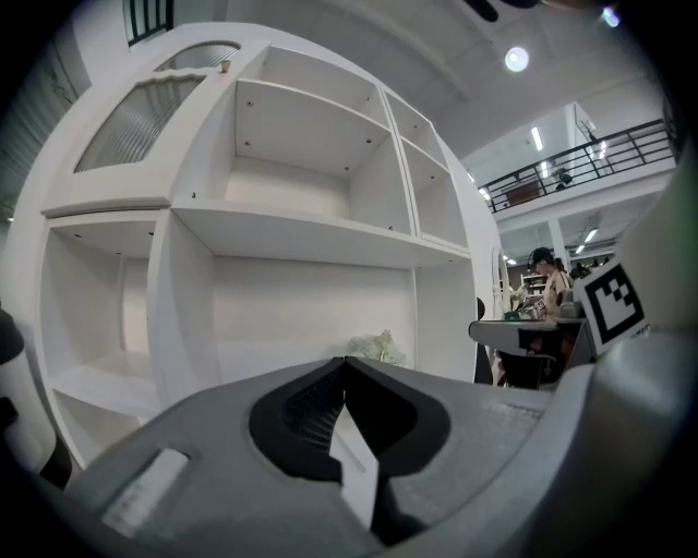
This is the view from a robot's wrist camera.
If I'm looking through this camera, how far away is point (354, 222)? 25.0 cm.
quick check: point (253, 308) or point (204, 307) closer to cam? Point (204, 307).
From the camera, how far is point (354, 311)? 51.9 cm.
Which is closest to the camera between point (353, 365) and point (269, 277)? Point (353, 365).
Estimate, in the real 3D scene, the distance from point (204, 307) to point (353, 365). 34.6 cm.
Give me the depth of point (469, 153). 351.1 cm.
